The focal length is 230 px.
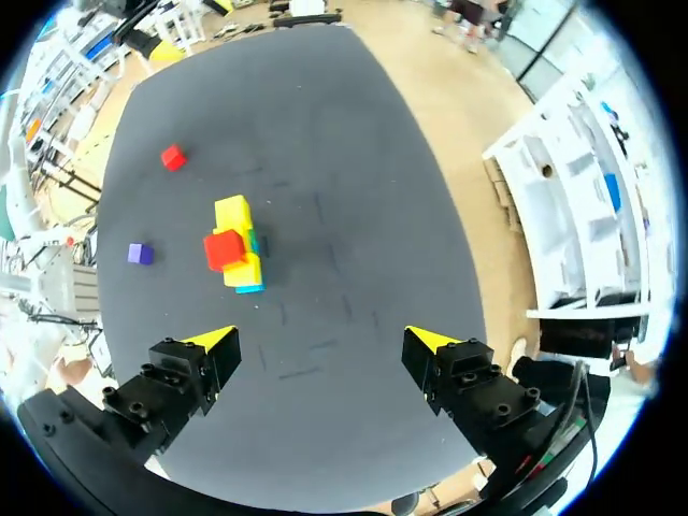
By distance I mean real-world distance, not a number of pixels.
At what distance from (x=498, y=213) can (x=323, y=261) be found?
4.483 ft

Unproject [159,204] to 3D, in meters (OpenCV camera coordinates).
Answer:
(-0.289, -0.078, 0.304)

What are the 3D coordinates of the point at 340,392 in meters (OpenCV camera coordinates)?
(0.015, 0.199, 0.272)

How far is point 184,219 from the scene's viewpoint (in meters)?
0.302

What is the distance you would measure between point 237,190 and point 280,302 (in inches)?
6.94

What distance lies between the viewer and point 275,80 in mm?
358

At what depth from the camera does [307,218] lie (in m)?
0.312

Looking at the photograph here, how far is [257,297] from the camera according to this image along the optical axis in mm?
290

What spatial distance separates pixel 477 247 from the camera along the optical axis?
107.6 centimetres

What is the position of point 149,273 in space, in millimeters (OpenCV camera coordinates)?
(-290, 38, 283)

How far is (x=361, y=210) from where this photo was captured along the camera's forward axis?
0.319 meters

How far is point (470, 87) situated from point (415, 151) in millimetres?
1954

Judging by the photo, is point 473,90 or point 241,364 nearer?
point 241,364

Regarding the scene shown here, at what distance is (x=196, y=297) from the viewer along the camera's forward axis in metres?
0.283

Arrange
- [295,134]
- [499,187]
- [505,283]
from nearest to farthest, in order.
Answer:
[295,134]
[505,283]
[499,187]

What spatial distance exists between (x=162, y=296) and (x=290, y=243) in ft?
0.730

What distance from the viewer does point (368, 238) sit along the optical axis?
312 millimetres

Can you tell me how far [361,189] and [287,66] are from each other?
34.3cm

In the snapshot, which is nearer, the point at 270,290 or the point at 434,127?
the point at 270,290

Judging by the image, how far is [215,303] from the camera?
284mm

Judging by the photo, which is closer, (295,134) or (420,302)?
(420,302)

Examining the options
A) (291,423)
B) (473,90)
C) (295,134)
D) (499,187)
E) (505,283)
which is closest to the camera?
(291,423)

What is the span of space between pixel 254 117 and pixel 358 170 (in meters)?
0.211
